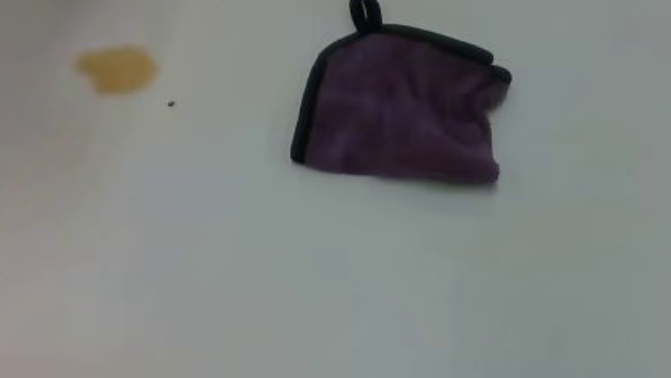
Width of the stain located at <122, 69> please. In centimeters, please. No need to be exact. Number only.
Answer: 4
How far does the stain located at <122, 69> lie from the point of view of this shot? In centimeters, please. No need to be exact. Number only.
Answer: 59
